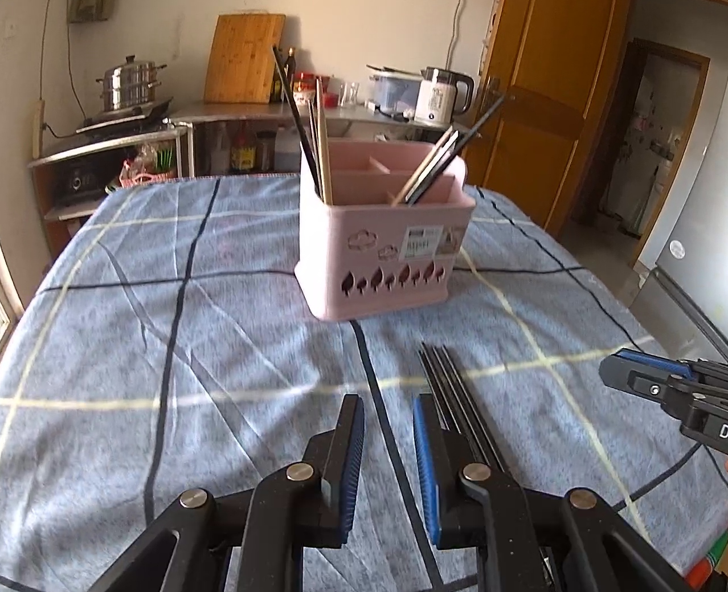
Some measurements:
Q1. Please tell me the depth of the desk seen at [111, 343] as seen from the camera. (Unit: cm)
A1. 25.1 centimetres

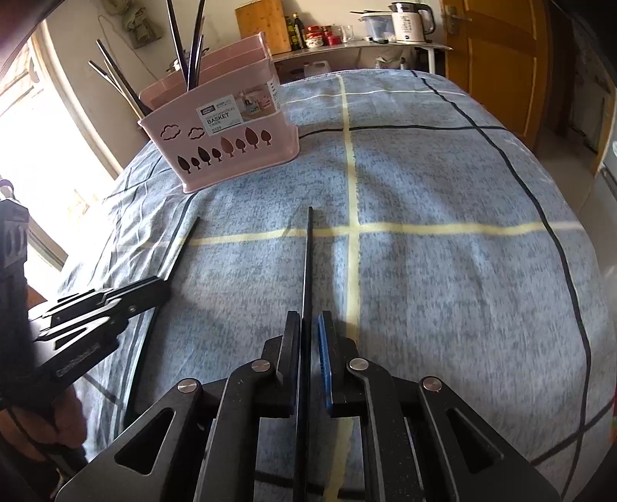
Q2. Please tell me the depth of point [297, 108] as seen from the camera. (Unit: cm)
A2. 31.5 centimetres

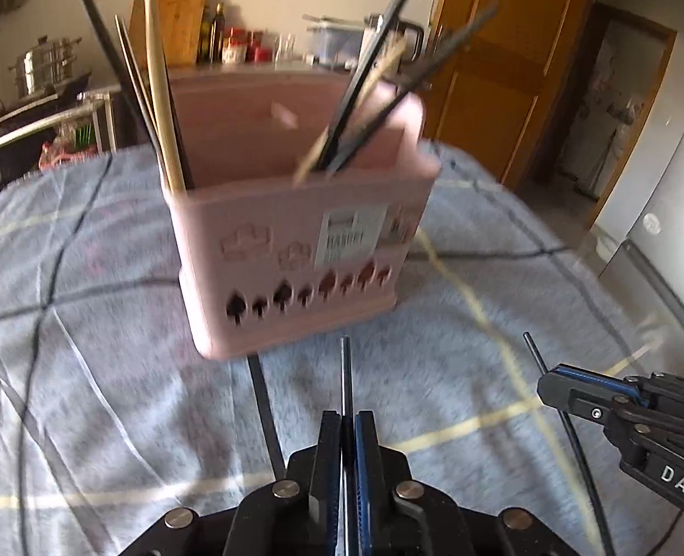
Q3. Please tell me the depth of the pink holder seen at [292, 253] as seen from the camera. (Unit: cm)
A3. 17.6 centimetres

